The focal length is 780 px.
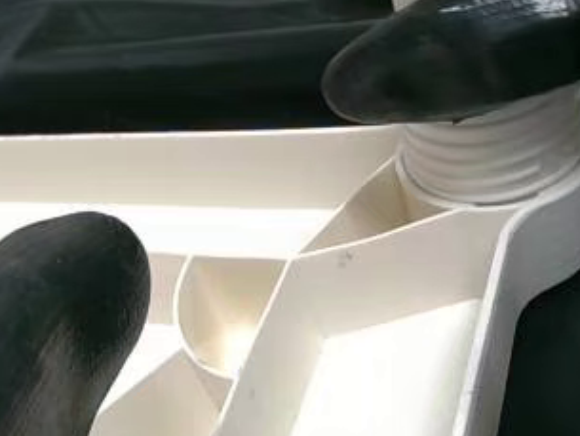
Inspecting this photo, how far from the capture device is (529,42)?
0.150m

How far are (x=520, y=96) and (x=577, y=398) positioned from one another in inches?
2.92

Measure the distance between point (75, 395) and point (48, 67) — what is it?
0.949ft

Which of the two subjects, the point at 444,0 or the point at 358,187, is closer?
the point at 444,0

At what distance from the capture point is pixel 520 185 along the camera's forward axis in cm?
18.9

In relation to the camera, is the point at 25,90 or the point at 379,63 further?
the point at 25,90

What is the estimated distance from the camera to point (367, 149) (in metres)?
0.228

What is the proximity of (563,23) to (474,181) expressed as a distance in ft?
0.173

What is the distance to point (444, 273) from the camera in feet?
0.654

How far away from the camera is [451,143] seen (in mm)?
188

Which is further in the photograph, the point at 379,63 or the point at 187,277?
the point at 187,277

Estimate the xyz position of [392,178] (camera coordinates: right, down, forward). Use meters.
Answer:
(0.029, -0.011, 0.216)

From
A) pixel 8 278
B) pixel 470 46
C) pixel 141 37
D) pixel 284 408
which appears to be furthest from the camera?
pixel 141 37

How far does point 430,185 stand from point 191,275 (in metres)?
0.068

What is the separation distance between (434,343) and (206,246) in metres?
0.087

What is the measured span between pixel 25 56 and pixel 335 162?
19.0 cm

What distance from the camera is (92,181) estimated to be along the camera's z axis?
28.0 cm

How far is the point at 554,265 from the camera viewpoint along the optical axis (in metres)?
0.201

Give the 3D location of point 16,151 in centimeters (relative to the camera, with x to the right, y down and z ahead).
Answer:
(-10.0, -2.5, 28.5)

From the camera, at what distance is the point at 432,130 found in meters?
0.190

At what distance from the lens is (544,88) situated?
0.157 m

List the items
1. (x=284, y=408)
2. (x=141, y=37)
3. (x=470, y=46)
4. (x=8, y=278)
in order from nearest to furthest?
(x=8, y=278) < (x=470, y=46) < (x=284, y=408) < (x=141, y=37)

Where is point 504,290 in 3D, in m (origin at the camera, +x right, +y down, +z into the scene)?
(0.052, 0.017, 0.184)
